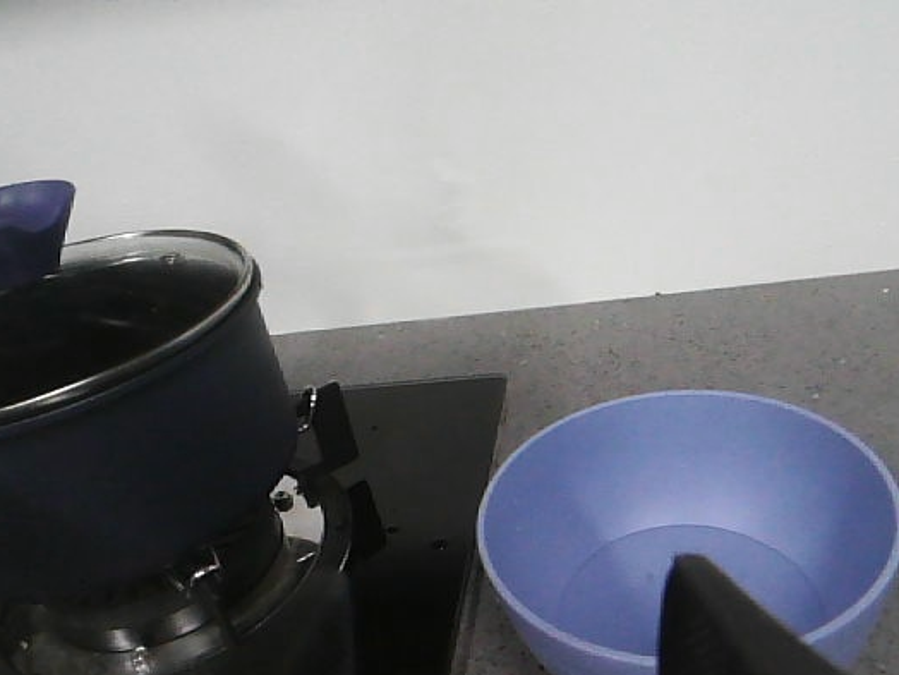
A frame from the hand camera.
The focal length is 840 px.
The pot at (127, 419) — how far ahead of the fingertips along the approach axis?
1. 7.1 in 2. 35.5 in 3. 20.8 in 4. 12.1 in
1
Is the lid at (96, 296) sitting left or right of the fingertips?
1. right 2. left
2
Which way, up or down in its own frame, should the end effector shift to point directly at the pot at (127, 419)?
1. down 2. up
1
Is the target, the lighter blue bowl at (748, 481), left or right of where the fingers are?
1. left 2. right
2
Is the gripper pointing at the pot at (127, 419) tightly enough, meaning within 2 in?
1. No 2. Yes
1
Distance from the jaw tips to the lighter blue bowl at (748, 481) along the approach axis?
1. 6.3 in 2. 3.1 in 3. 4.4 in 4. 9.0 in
4
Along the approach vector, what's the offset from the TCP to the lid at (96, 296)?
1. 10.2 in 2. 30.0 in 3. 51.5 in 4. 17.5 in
1
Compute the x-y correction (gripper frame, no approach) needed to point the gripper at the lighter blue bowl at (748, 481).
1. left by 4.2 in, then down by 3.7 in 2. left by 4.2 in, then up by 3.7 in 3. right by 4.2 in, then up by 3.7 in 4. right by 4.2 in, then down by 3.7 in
4
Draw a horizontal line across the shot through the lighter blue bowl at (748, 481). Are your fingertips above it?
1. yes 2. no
2
